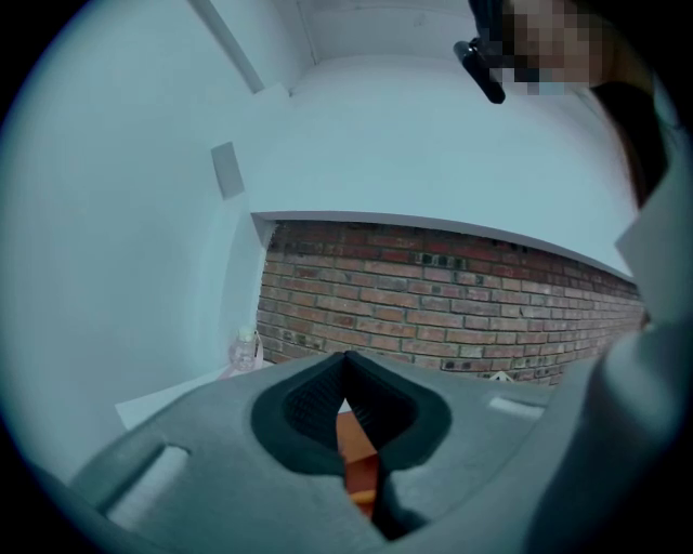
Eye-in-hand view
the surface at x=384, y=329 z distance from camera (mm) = 616
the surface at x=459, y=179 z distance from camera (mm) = 486
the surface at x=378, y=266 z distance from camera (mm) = 656
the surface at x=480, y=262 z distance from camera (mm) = 579
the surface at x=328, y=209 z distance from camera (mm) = 563
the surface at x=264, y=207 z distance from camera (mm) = 616
